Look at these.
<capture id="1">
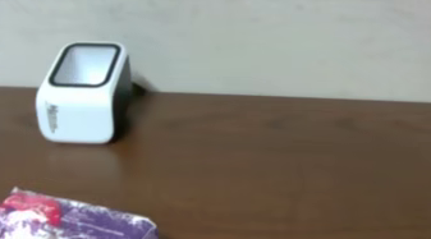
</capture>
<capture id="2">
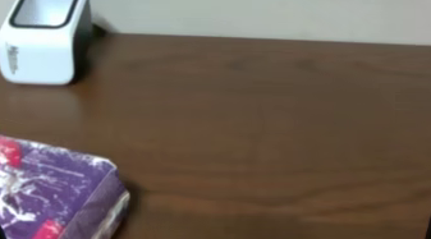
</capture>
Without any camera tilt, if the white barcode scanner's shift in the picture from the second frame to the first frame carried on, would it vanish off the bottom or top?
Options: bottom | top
bottom
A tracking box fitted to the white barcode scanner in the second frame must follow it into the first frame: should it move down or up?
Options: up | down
down
